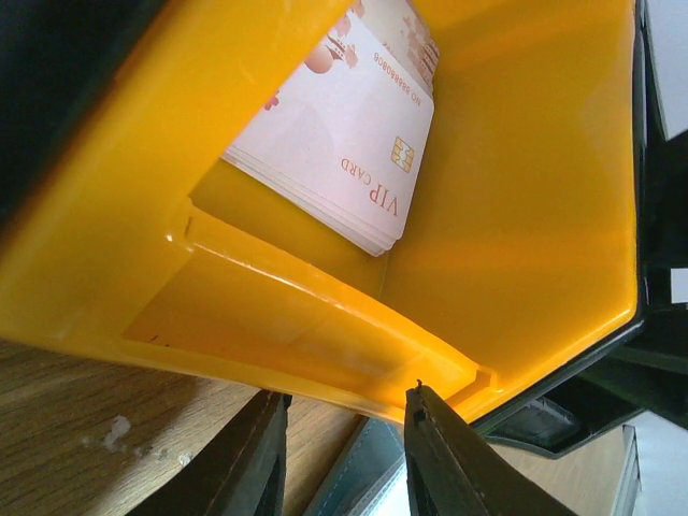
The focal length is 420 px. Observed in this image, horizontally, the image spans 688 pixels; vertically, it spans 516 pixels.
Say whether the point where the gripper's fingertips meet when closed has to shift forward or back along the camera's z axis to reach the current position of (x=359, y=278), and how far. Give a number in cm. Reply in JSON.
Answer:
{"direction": "forward", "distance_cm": 4.7}

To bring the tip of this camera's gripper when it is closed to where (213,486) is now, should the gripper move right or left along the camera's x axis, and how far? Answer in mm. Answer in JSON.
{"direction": "left", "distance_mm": 18}

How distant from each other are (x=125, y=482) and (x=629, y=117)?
158 millimetres

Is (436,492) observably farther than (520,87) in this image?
No

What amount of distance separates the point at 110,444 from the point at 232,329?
4.4cm

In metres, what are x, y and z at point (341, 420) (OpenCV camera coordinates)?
(0.000, 0.053, 0.140)

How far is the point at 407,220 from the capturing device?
6.07 inches

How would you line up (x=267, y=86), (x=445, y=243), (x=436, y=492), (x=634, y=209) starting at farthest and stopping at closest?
(x=445, y=243) > (x=634, y=209) > (x=436, y=492) > (x=267, y=86)

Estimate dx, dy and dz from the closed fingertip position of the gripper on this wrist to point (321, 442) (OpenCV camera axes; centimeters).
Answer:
(-0.7, 2.3, 3.8)

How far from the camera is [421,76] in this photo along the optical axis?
16.4 centimetres

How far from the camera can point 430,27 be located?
0.556 ft

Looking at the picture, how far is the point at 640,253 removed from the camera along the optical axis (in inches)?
4.28

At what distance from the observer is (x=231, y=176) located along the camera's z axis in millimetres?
108

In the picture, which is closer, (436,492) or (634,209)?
(436,492)

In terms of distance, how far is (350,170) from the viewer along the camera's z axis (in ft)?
0.414

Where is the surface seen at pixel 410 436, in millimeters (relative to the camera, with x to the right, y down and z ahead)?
(14, 37, 88)

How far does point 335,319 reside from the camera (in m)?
0.076

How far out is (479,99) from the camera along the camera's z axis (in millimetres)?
155

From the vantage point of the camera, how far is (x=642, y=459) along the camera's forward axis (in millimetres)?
587

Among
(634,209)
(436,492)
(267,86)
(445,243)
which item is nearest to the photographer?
(267,86)

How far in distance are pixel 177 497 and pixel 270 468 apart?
0.110 feet

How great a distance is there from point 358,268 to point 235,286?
0.082 m

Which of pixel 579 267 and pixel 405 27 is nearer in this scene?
pixel 579 267

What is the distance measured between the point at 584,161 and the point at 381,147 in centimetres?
6.0

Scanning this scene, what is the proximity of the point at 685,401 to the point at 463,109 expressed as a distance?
123mm

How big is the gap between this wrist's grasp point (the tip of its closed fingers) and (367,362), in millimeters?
15

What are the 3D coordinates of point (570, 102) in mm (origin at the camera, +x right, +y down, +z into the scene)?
(72, -50, 131)
